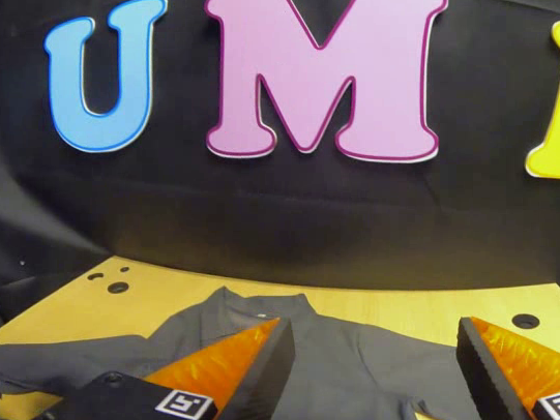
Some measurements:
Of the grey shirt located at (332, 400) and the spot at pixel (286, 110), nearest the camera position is the grey shirt located at (332, 400).
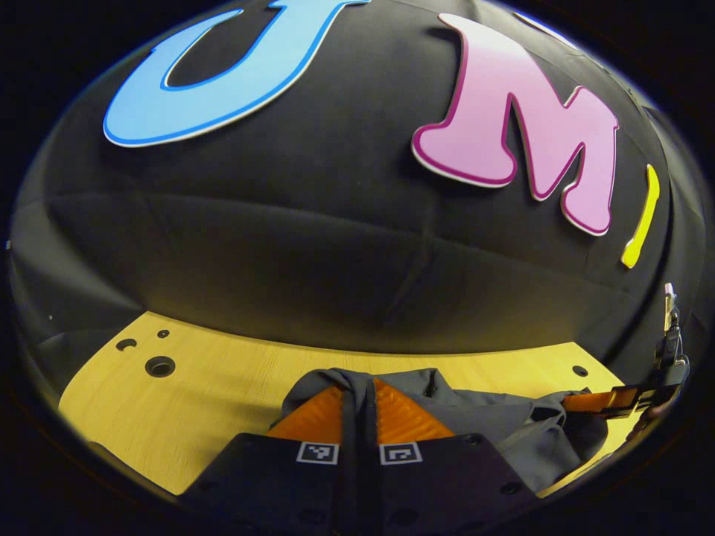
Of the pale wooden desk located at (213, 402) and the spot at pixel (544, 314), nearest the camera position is the pale wooden desk located at (213, 402).
